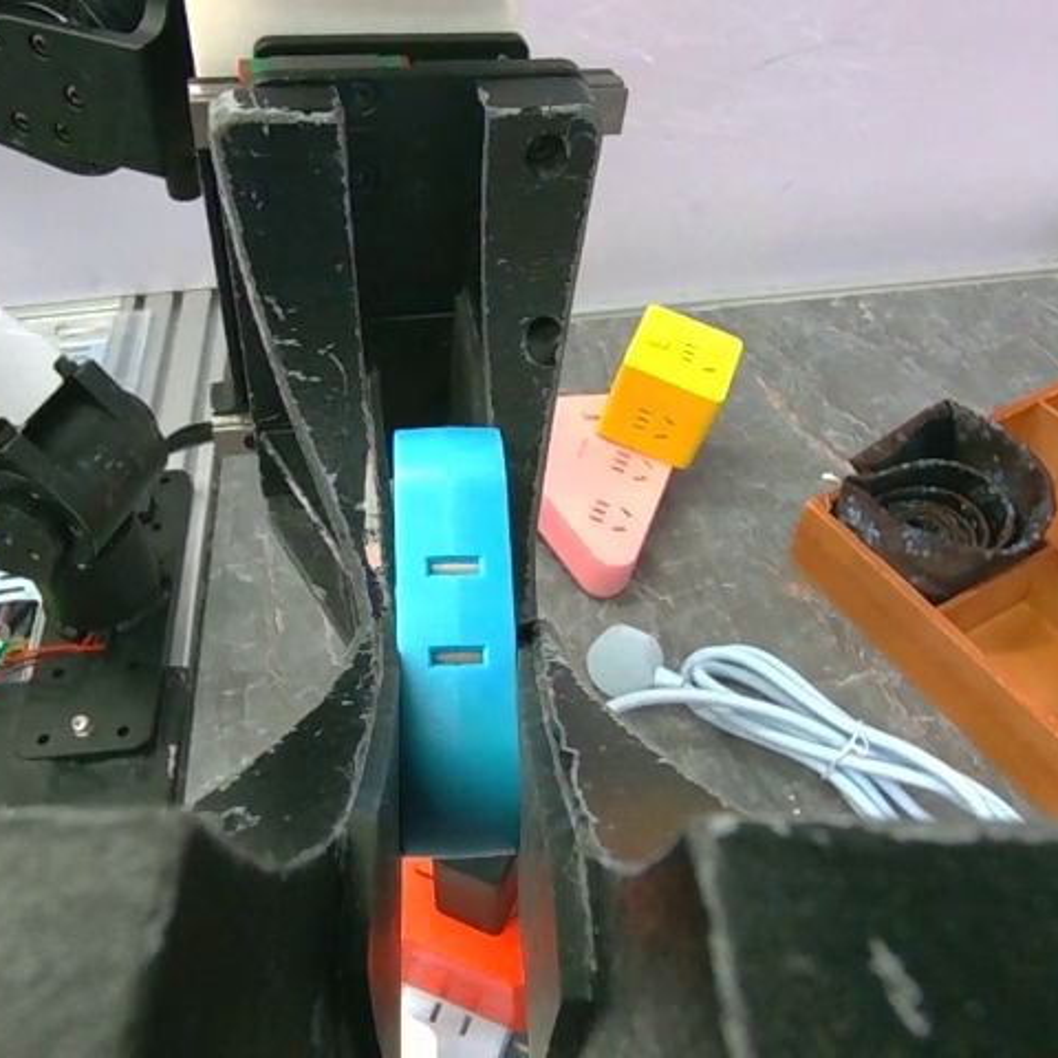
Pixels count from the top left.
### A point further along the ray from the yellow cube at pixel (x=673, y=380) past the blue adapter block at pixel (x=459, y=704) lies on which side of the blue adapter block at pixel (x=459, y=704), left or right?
Left.

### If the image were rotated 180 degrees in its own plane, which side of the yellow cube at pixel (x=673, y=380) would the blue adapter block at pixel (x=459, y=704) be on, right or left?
Right.

